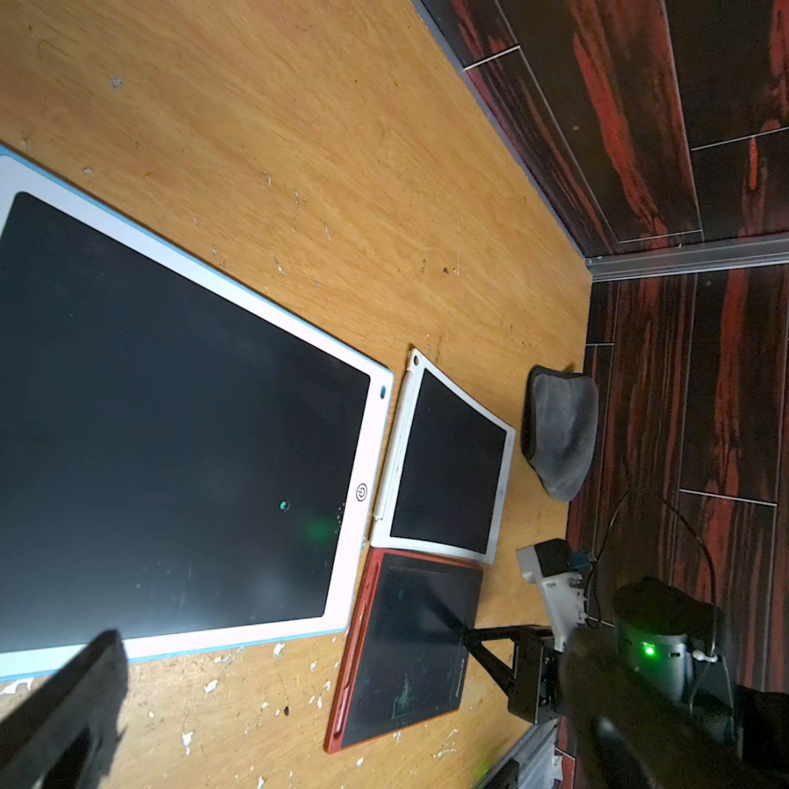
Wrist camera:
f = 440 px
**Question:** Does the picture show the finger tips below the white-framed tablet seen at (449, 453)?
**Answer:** yes

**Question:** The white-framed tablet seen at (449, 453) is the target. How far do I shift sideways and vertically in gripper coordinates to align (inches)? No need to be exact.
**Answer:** right: 5, then down: 6

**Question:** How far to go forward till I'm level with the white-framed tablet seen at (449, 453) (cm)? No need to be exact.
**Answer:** 31

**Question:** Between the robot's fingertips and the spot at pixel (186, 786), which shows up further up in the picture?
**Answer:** the robot's fingertips

